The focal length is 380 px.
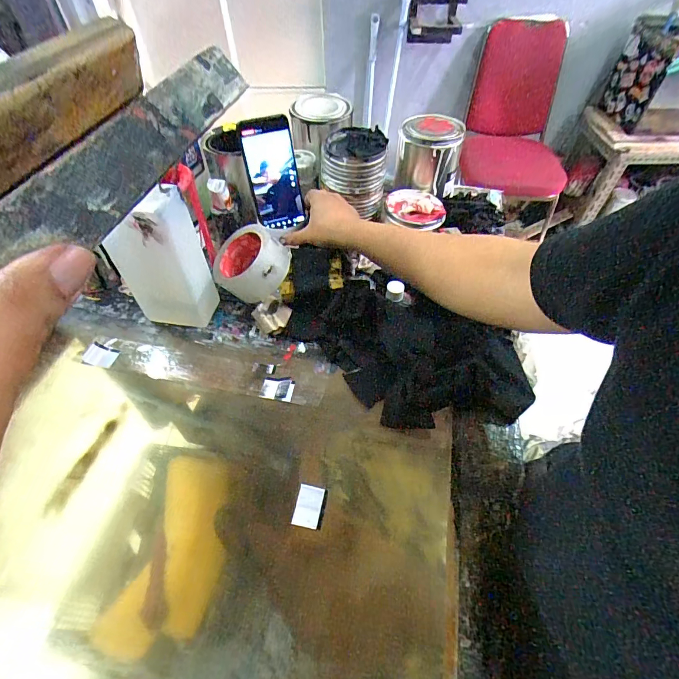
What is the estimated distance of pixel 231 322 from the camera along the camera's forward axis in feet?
1.86

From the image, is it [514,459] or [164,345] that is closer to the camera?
[514,459]

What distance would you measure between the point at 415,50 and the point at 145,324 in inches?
59.58

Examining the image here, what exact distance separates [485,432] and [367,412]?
145 mm

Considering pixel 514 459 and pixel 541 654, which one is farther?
pixel 514 459

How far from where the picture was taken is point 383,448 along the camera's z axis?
565 millimetres

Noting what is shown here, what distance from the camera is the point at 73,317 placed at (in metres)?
0.57

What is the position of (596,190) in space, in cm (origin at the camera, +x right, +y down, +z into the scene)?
(108.3, -63.1, 161.5)

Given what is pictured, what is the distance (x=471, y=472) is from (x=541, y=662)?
0.17m

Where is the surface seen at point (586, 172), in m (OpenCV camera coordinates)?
(1.099, -0.742, 1.705)

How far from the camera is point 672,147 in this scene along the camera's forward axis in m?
1.51

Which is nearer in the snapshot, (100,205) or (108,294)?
(100,205)

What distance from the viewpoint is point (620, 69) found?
157.5cm

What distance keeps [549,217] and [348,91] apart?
1263 millimetres

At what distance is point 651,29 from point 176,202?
214.0 cm

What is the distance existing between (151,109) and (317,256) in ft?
1.26

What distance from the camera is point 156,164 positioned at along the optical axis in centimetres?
18.7

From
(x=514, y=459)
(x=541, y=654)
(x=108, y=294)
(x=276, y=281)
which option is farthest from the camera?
(x=108, y=294)

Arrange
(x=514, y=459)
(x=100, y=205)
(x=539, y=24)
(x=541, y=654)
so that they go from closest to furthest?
(x=100, y=205)
(x=541, y=654)
(x=514, y=459)
(x=539, y=24)

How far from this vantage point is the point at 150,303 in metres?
0.54

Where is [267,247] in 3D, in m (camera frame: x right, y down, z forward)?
(-0.098, -0.126, 0.524)

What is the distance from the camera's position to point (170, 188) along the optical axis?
1.414 ft

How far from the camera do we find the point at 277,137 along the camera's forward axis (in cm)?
55.8
